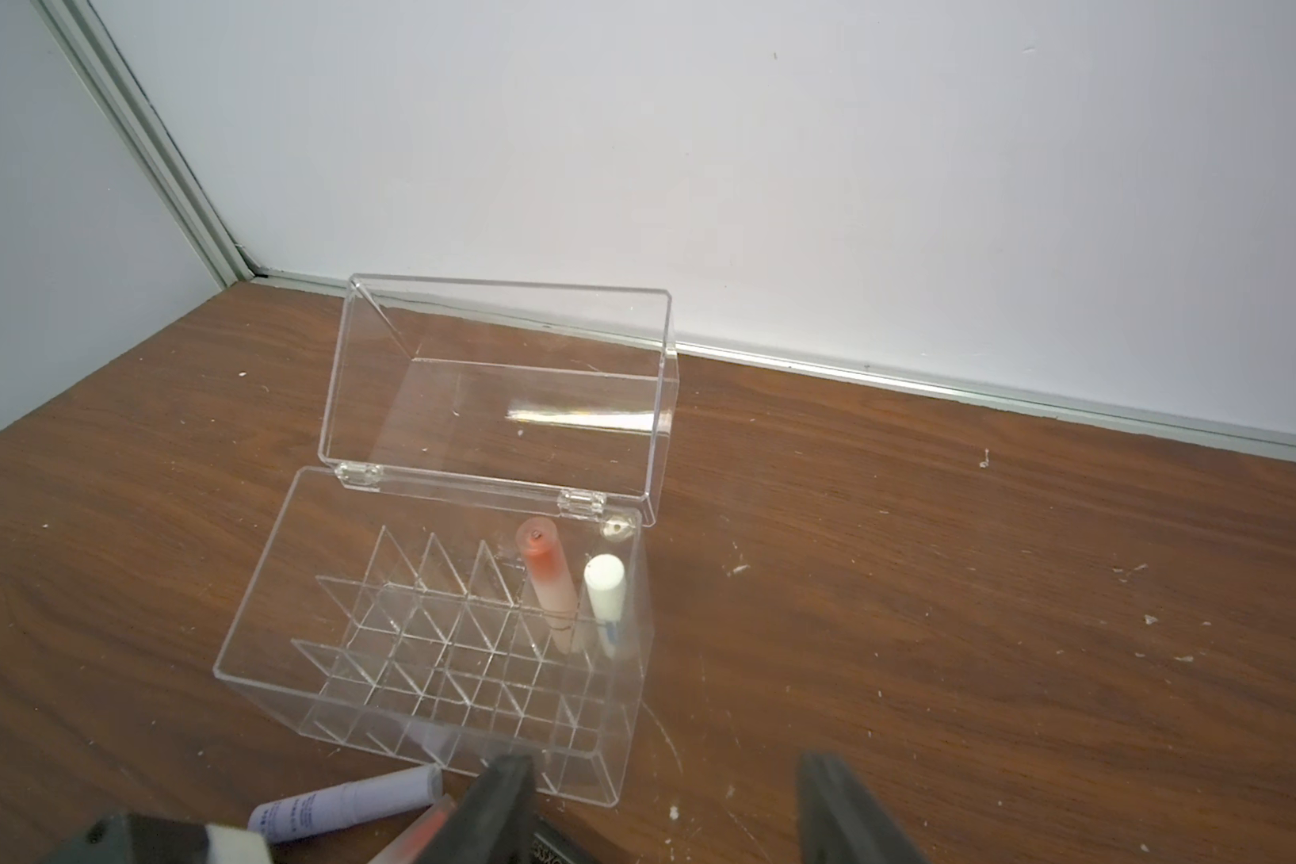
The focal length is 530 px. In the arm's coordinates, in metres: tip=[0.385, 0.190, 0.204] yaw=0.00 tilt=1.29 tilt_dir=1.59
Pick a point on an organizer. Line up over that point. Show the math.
Organizer: at (475, 682)
Spot straight below the gripper: below the image
Error right in the image ≈ -0.105 m
Error up in the image ≈ 0.112 m
Image right, in the arm's axes = (cos(yaw), sin(yaw)) = (cos(0.00), sin(0.00)) = (1.000, 0.000)
Image up, in the arm's axes = (-sin(yaw), cos(yaw)) = (0.000, 1.000)
Move = error right × image right + error up × image up = -0.105 × (1.000, 0.000) + 0.112 × (0.000, 1.000) = (-0.105, 0.112) m
Target = tip + move = (0.385, 0.190) + (-0.105, 0.112) = (0.280, 0.302) m
Distance to move = √((-0.105)² + 0.112²) = 0.154 m
Lined up to begin with (within 0.02 m)? 0.154 ≥ 0.02, so no
